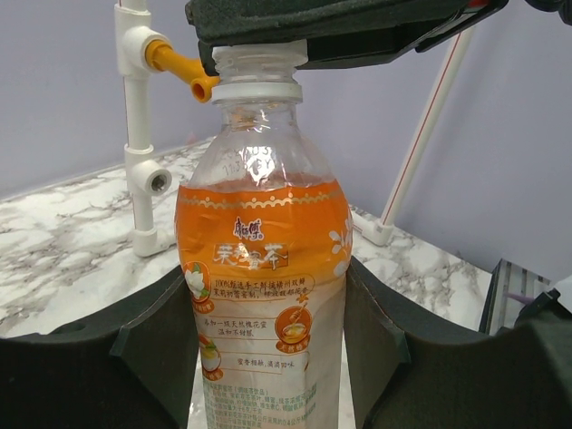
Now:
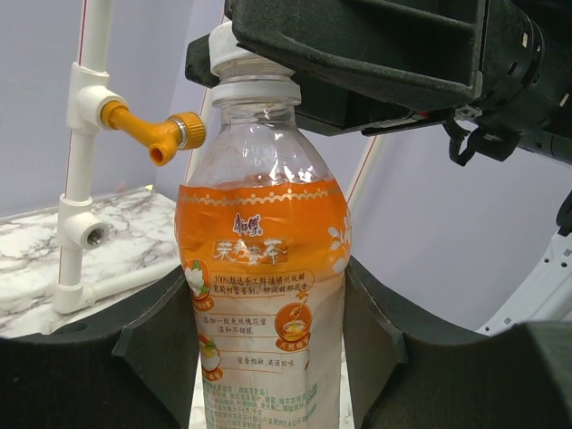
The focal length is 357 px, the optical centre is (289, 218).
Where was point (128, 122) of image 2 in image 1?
[170, 61]
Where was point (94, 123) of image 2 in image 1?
[142, 67]
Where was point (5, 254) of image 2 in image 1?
[94, 205]
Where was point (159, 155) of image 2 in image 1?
[200, 91]
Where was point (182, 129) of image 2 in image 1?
hidden
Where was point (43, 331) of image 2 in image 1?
[127, 271]
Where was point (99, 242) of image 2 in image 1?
[163, 189]
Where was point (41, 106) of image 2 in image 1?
[107, 63]
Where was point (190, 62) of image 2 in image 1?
moved
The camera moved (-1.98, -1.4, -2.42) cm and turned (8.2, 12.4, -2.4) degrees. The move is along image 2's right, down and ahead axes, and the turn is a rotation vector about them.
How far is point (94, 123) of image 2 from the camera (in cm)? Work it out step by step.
In image 1: (142, 67)
Lens distortion: small
Corrected for the turn = (142, 67) rotated by (-8.2, -12.4, 2.4) degrees = (59, 102)
Disparity in x = 59 - 94 = -35 px
Pixels from centre = 59 - 289 = -230 px
Depth = (focal length * move right - pixels from centre * move ahead) / disparity = (357 * (-1.98) - (-230) * (-2.42)) / (-35) = (-706.86 - 556.6) / (-35) = -1263.46 / (-35) = 36.1 cm
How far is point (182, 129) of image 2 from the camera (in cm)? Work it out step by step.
In image 1: hidden, so can't triangulate
Estimated depth: about 35.4 cm
